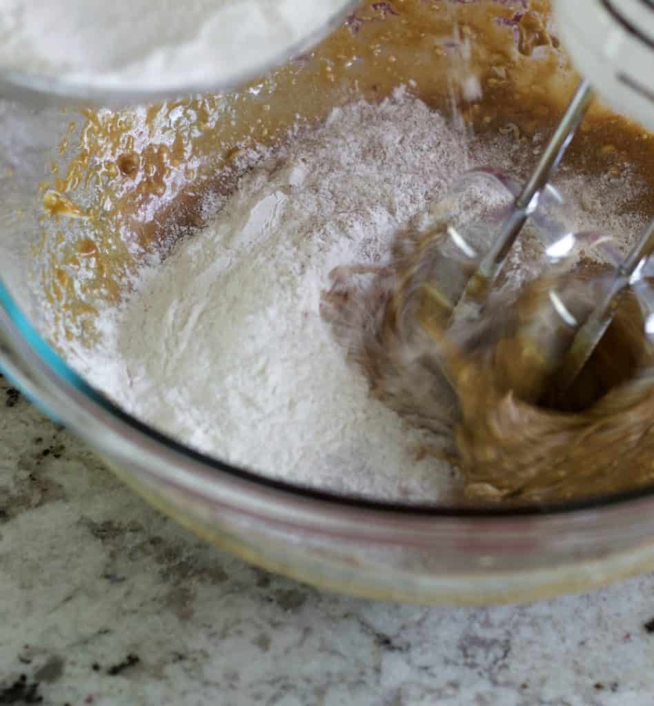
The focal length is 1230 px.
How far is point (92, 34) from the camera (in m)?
0.362
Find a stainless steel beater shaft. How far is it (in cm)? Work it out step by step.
Position in the image: (527, 199)
Endpoints: (452, 320), (590, 87)
Apparent size = √((590 - 452)² + (320 - 87)²) = 271 px
Actual size ≈ 9.5 cm
Distance from the camera = focal length × actual size / apparent size = 1230 × 9.5 / 271 = 43.1 cm
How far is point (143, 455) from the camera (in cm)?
33.8
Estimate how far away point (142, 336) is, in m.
0.455
